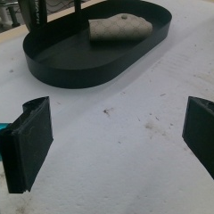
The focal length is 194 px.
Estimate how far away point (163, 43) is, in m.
0.35
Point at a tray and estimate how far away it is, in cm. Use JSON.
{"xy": [59, 78], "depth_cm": 24.2}
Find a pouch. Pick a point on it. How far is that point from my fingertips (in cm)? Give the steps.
Where the fingertips would meet: pixel (117, 119), depth ≈ 11.4 cm
Pouch: pixel (119, 28), depth ≈ 32.4 cm
Ahead = object depth - fingertip depth = 32.4 - 11.4 = 21.0 cm
Right of the fingertips ≈ 2.1 cm
Down from the fingertips ≈ -13.9 cm
Straight-line distance = √(ahead² + right² + down²) = √(21.0² + 2.1² + (-13.9)²) = 25.3 cm
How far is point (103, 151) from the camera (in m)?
0.19
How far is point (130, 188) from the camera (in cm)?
16.3
